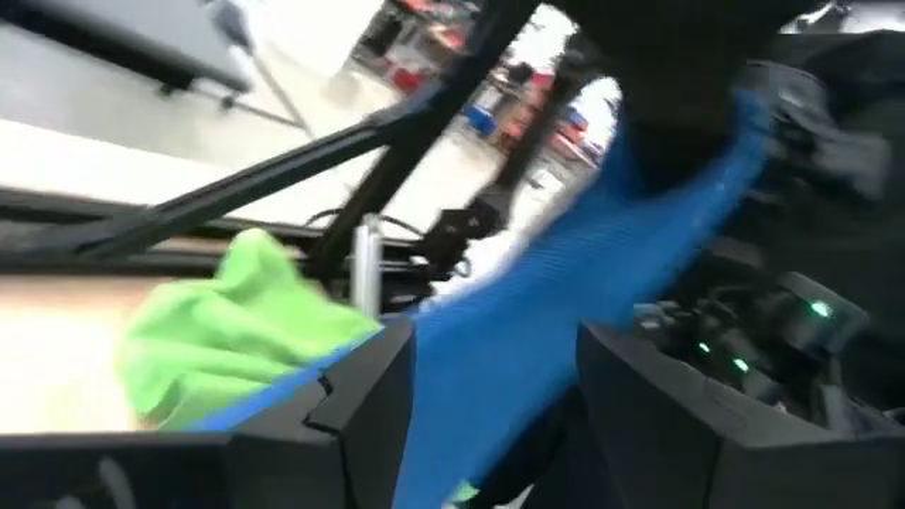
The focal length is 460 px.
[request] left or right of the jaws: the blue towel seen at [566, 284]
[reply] right
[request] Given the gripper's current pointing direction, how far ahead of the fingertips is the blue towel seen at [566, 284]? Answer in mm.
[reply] 48
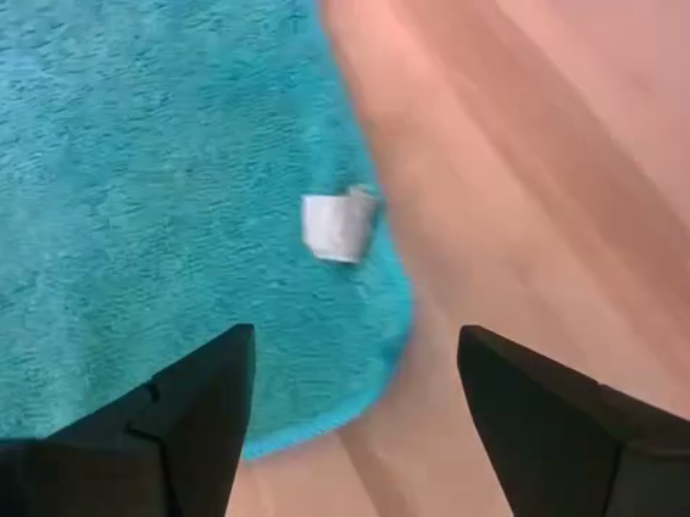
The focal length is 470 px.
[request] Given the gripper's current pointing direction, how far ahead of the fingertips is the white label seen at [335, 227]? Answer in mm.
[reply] 52
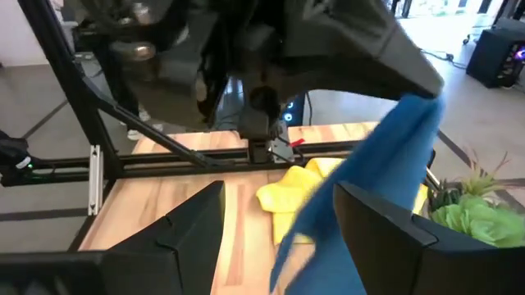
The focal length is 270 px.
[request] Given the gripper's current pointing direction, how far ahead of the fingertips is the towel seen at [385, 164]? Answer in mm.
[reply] 22
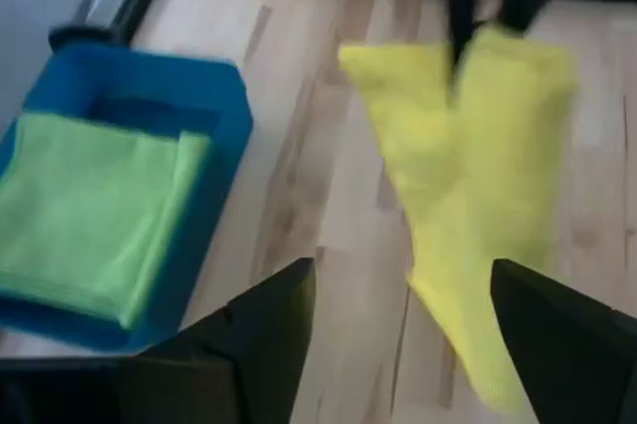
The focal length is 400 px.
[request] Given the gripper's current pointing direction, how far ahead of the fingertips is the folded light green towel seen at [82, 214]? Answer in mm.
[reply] 211
